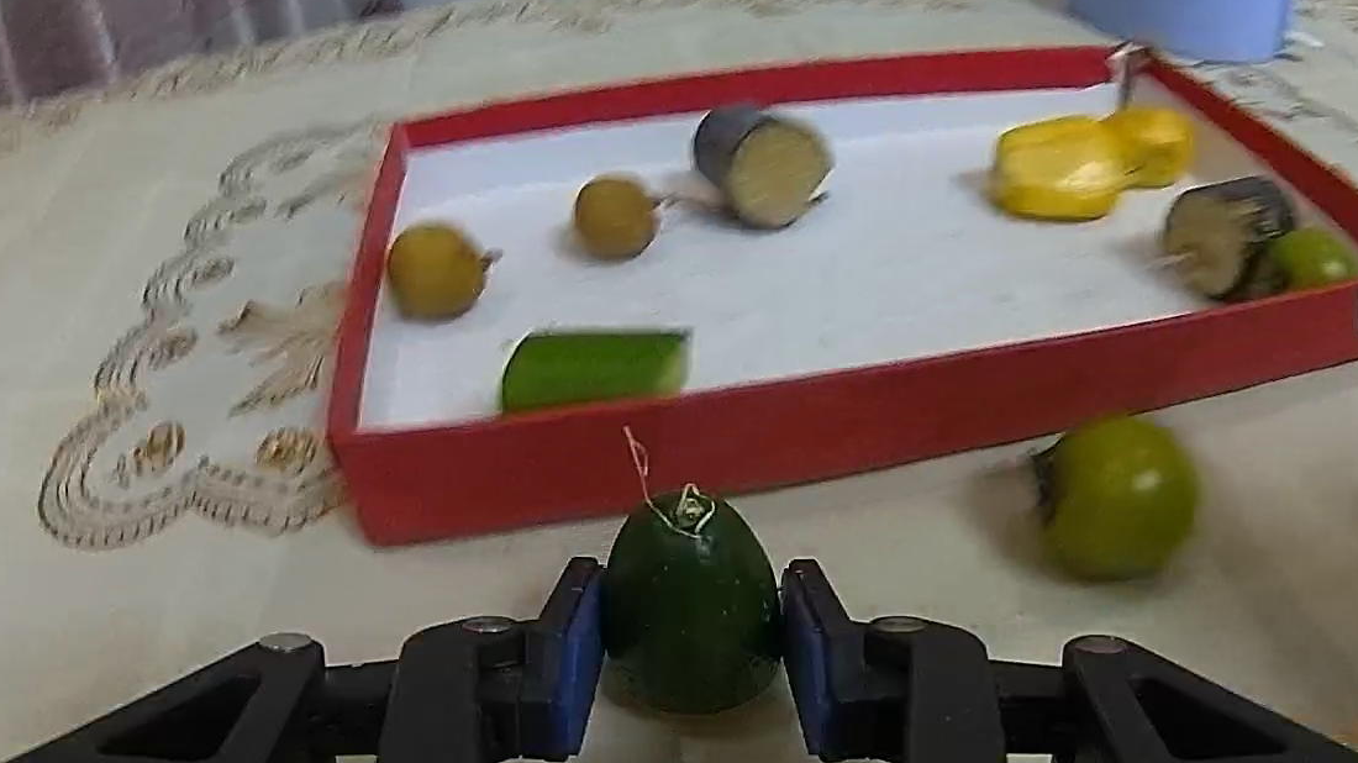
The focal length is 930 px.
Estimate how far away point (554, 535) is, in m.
0.202
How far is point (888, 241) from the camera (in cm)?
29.9
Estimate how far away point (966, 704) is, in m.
0.082
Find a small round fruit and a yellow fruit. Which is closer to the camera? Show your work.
Small round fruit: at (1115, 488), depth ≈ 17.2 cm
Yellow fruit: at (436, 271), depth ≈ 25.9 cm
Depths: 17.2 < 25.9
Answer: small round fruit
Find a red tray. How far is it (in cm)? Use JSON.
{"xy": [422, 483], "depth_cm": 18.8}
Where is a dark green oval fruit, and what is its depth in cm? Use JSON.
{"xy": [689, 583], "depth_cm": 13.1}
